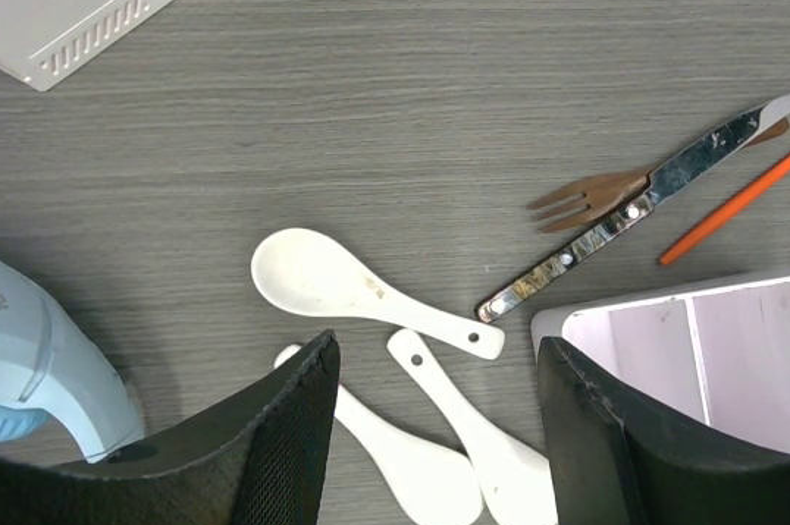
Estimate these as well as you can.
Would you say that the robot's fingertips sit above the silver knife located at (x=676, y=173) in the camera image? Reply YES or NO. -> NO.
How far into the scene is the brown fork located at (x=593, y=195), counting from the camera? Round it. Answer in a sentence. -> The camera is separated from the brown fork located at (x=593, y=195) by 0.32m.
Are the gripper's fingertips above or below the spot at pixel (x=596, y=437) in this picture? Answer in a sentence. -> In the picture, the gripper's fingertips are above the spot at pixel (x=596, y=437).
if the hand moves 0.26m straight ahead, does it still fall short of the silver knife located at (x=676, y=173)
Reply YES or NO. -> NO.
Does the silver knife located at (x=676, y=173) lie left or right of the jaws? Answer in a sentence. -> Relative to the end effector, the silver knife located at (x=676, y=173) falls on the right.
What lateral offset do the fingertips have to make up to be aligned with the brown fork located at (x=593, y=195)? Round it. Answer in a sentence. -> The left/right gap between the gripper fingers and the brown fork located at (x=593, y=195) measures 0.08m to the right.
